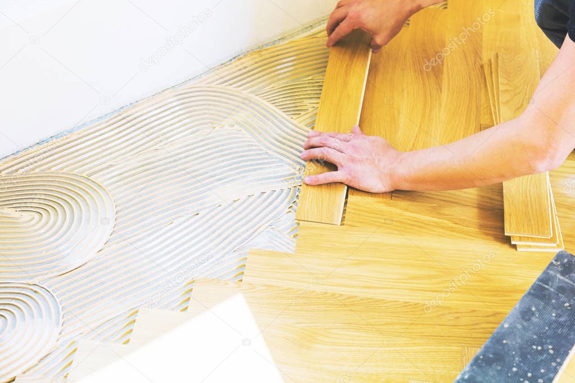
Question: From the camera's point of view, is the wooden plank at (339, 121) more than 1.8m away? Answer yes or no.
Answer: no

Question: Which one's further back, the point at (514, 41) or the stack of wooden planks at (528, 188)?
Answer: point at (514, 41)

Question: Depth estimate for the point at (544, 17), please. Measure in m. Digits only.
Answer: 1.20

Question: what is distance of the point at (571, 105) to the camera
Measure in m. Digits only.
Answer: 1.07

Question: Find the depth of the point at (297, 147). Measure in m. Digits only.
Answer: 1.40

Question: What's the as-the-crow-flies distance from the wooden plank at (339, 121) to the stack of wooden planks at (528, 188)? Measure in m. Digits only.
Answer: 0.36

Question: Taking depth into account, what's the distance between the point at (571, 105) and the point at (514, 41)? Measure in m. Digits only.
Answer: 0.49

